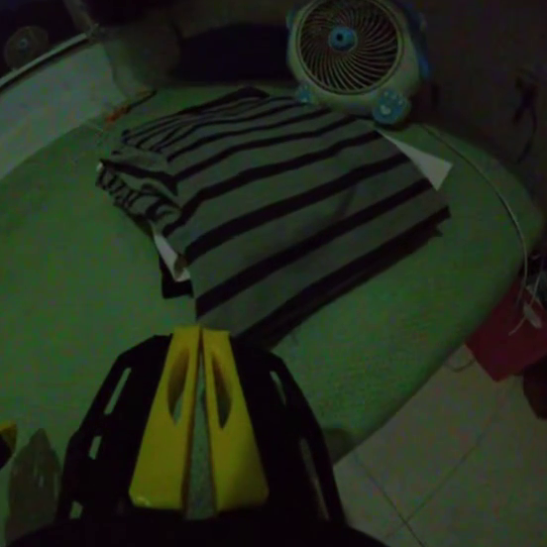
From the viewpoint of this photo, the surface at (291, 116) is 42.3 centimetres away.
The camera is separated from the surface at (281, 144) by 36.2 centimetres.
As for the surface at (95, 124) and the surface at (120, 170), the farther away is the surface at (95, 124).
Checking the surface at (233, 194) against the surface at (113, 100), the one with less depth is the surface at (233, 194).
